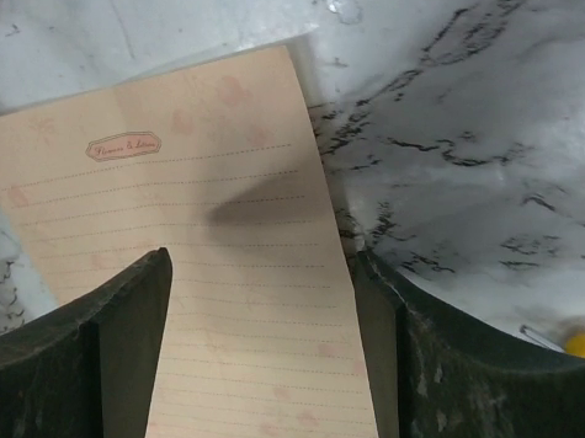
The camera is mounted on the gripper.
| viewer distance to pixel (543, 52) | 4.3in. |
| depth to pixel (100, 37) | 5.8in. |
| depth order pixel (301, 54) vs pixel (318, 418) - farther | Pixel (318, 418). |
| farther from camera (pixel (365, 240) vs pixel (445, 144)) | Pixel (365, 240). |
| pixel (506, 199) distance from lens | 5.1in. |
